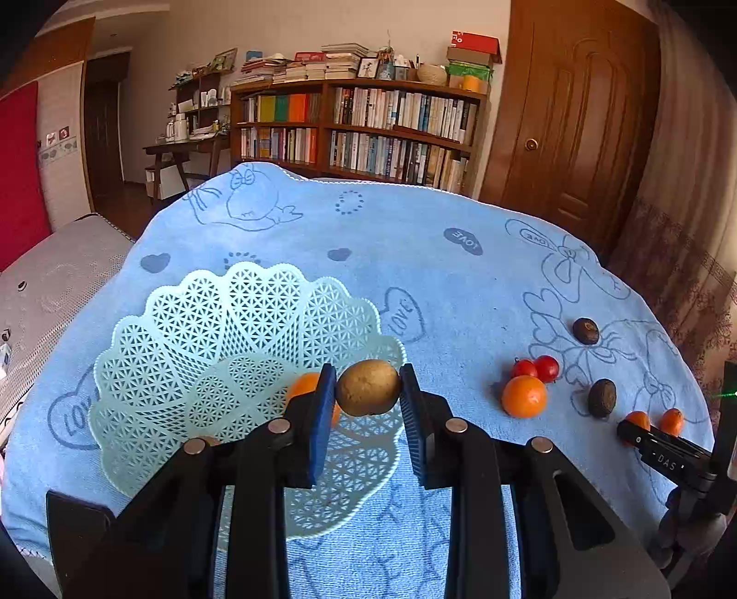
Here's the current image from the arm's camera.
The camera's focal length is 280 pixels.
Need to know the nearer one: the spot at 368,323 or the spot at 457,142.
The spot at 368,323.
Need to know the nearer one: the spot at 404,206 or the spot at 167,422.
The spot at 167,422.
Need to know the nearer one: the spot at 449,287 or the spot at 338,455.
The spot at 338,455.
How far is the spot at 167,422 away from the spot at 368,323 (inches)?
6.7 inches.
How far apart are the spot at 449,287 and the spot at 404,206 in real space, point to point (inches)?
8.7 inches.
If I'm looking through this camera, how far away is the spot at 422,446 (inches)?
2.8 inches.
